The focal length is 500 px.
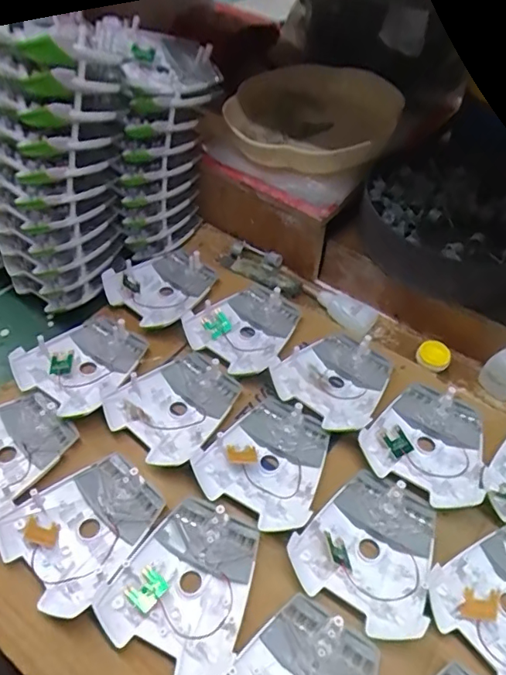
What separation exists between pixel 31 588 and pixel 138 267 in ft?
1.059

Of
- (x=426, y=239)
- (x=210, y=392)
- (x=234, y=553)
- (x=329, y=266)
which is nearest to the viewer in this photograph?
(x=234, y=553)

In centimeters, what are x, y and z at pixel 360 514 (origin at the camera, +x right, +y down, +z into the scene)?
(8.5, 14.0, 39.5)

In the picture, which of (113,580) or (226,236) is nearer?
(113,580)

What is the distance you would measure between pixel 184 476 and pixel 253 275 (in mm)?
251

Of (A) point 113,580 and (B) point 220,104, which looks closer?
(A) point 113,580

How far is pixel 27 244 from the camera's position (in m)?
0.494

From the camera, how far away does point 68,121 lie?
0.429 meters

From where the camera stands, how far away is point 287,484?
417 mm

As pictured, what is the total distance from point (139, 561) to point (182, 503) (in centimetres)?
5.2

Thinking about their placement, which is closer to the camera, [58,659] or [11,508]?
[58,659]

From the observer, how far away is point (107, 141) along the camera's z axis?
1.543 feet

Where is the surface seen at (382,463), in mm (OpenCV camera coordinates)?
(108, 105, 416)

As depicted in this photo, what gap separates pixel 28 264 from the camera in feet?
1.718

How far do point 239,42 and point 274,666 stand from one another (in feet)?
2.419

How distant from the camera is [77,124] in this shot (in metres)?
0.431

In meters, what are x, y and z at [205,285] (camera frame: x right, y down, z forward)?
(-0.052, -0.057, 0.549)

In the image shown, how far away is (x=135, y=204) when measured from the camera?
0.530 meters

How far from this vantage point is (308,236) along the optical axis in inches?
21.38

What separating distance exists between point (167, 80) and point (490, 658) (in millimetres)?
551

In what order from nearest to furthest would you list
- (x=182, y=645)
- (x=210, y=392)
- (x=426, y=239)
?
(x=182, y=645) → (x=210, y=392) → (x=426, y=239)

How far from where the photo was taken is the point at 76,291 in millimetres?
521

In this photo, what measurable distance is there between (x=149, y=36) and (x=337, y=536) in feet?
1.783
